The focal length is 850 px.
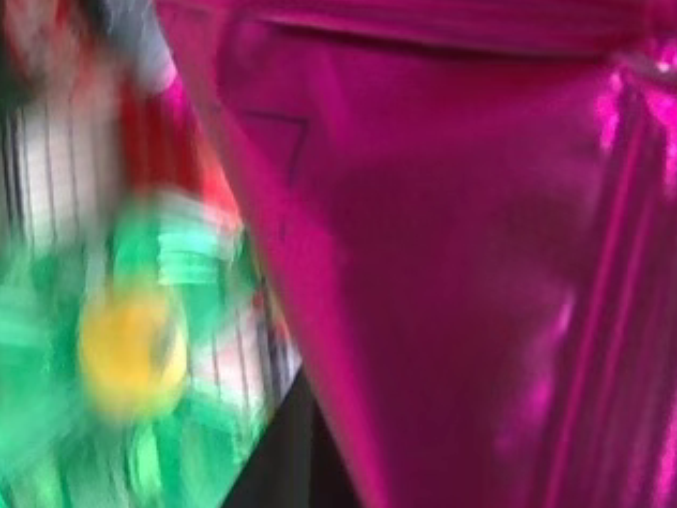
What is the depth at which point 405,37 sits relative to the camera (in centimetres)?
5.9

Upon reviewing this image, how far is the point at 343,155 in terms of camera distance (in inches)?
2.34

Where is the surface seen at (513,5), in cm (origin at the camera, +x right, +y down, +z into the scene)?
(1.2, -1.7, 5.7)

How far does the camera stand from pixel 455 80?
0.191 feet

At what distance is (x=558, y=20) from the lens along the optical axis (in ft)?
0.19

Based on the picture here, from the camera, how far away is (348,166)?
0.06m

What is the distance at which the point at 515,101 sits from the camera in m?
0.06

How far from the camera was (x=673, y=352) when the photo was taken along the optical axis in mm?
54

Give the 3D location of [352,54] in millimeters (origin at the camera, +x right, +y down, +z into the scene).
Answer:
(1, -14, 59)

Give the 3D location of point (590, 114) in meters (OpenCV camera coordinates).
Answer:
(0.016, -0.009, 0.055)

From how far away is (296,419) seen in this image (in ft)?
0.23

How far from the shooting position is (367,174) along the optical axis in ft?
0.19
